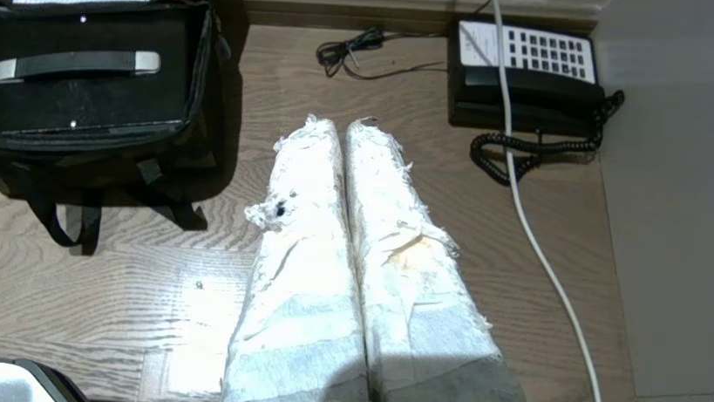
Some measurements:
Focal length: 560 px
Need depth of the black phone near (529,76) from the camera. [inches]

31.5

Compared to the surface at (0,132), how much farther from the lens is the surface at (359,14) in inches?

9.6

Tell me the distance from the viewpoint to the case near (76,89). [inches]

25.0

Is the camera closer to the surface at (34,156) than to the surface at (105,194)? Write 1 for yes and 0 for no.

1

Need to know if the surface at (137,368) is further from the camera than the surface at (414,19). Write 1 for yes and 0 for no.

0

